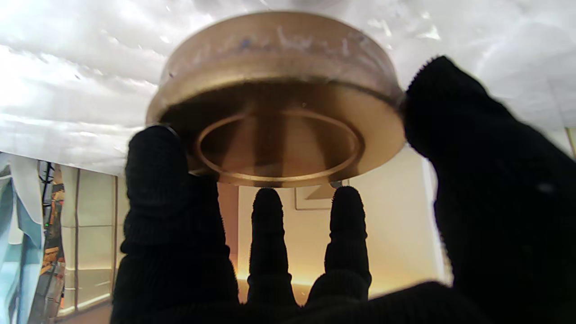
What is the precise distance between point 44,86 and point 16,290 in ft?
2.831

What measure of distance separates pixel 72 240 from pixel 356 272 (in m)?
0.709

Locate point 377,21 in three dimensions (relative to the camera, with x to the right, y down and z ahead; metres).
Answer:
(0.059, -0.084, 0.144)

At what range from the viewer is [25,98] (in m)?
0.214

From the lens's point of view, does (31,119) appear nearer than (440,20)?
No

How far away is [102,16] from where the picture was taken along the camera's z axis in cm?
13.6

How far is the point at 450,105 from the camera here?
6.2cm

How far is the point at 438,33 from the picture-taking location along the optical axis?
6.01 inches

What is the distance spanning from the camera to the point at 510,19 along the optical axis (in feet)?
0.466

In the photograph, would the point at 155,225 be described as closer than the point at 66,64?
Yes

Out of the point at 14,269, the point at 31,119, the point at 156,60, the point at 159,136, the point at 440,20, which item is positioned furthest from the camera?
the point at 14,269

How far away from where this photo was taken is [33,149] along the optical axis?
34.1 cm

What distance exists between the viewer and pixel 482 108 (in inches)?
2.29

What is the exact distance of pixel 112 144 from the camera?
32.8 cm

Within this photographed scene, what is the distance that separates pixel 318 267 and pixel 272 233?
32.5cm

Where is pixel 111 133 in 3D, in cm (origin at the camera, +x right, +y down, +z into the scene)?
(-20.0, -3.7, 29.4)

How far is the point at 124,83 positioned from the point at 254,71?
18.8cm
